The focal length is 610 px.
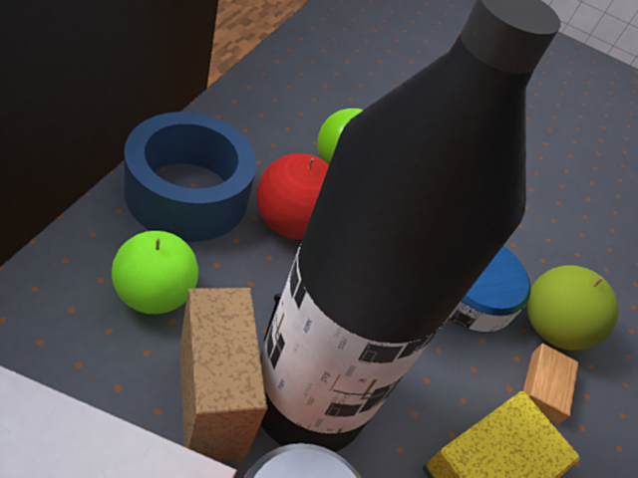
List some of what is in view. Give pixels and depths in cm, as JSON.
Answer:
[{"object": "bottle", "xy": [404, 227], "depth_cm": 23.9}, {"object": "block", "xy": [551, 382], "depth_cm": 47.8}, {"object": "box", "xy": [220, 373], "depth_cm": 34.7}]

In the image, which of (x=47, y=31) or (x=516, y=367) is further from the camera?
(x=47, y=31)

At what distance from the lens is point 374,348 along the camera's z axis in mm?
302

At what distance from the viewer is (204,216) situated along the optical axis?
0.481m

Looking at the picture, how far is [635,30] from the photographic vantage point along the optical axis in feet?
2.877

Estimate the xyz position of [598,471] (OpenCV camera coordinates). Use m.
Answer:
(0.212, 0.177, 0.460)

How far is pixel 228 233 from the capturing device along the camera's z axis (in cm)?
51.7

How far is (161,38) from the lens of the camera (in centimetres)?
103.9

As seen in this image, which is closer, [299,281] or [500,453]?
[299,281]

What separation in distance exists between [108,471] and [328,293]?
14.7 cm

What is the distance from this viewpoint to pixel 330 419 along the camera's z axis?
36.8 centimetres

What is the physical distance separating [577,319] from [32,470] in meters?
0.395

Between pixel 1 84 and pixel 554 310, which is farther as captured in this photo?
pixel 1 84

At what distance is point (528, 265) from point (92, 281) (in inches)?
15.49

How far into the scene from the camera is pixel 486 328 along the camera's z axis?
50.8 cm

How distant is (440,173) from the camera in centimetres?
23.0

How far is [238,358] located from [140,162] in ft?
0.660

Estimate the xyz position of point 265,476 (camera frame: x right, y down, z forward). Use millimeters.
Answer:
(-24, 108, 276)
